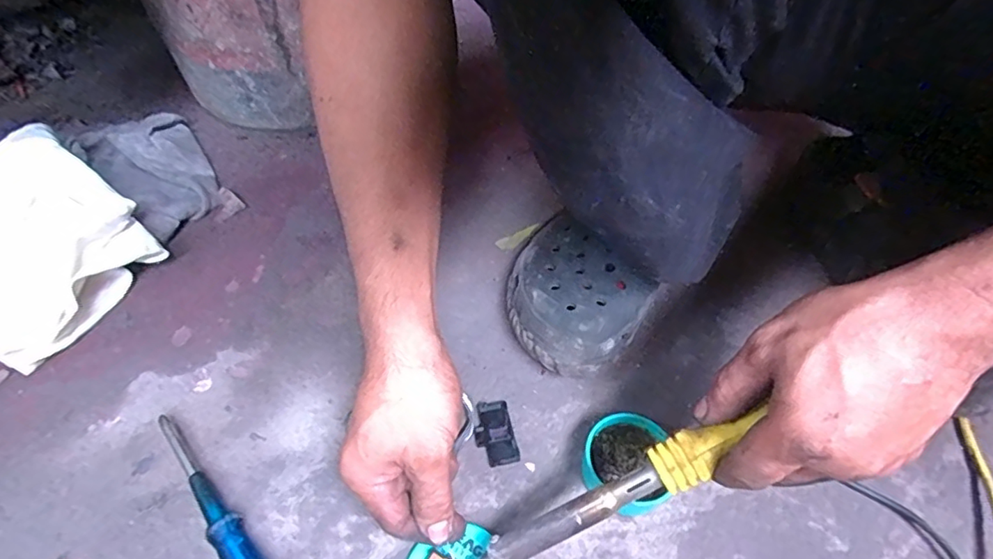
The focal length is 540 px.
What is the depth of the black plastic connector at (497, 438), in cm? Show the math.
Edges: (483, 401), (500, 466)
Physical size ≈ 4.8 cm
Size in the image = √((500 − 483)² + (466 − 401)²) = 67 px
Depth = focal length × physical size ÷ size in the image = 540 × 4.8 ÷ 67 = 38.7 cm
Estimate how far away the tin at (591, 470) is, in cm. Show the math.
Edges: (626, 412), (626, 516)
Physical size ≈ 7.0 cm
Size in the image = 516 − 412 = 104 px
Depth = focal length × physical size ÷ size in the image = 540 × 7.0 ÷ 104 = 36.3 cm
